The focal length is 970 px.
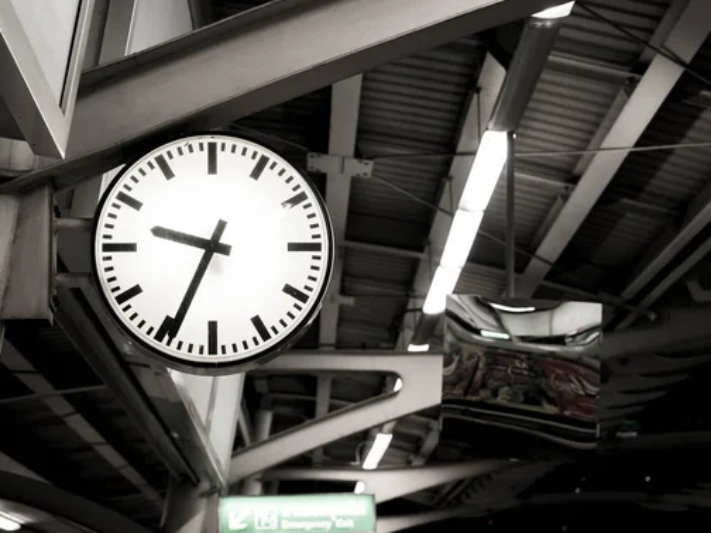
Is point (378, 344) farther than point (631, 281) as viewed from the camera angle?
Yes

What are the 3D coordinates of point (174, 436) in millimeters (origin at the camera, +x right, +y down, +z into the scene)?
(-1492, 1399, 7967)

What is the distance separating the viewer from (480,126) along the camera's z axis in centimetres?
715

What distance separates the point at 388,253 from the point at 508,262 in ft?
9.70

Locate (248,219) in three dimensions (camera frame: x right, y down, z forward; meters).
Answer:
(-0.36, -0.16, 3.24)

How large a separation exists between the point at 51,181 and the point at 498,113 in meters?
3.56

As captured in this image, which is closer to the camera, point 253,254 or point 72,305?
point 253,254

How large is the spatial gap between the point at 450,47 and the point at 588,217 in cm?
285

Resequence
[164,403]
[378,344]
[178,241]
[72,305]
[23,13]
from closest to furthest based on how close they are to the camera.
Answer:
[23,13] < [178,241] < [72,305] < [164,403] < [378,344]

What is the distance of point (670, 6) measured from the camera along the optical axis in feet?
20.2

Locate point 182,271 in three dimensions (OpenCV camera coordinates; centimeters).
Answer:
(-56, 2, 315)

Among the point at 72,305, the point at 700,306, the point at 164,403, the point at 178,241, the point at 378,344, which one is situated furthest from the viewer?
the point at 378,344

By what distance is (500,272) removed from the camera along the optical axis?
33.9ft

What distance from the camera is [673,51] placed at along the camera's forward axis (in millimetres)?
6425

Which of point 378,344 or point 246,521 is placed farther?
point 378,344

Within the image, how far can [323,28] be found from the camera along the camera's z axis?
10.9 feet

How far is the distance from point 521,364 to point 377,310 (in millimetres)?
6054

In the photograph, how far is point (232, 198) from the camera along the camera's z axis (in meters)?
3.24

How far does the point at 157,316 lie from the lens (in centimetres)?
307

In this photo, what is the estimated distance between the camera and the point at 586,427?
6.40 metres

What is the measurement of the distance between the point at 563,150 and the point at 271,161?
202 inches

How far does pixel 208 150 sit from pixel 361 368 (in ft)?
24.6

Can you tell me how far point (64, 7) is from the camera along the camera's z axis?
10.1ft
